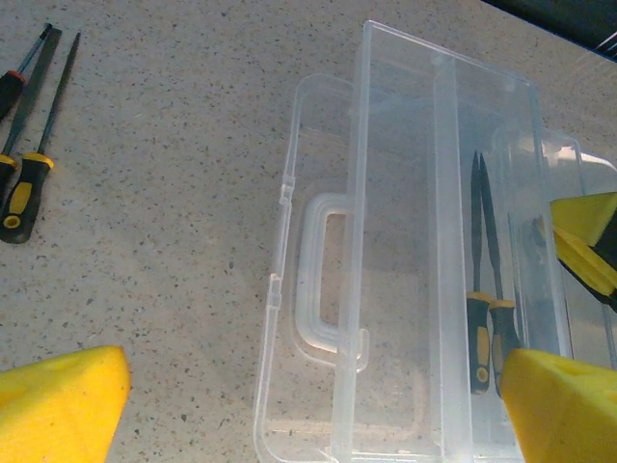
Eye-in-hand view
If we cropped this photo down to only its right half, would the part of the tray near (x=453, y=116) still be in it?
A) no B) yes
B
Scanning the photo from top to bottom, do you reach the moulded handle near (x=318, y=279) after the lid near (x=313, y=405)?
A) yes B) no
B
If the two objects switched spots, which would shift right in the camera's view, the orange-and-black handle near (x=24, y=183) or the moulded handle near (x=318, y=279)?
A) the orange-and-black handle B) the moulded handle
A
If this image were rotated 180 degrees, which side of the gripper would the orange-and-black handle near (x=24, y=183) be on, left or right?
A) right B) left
A
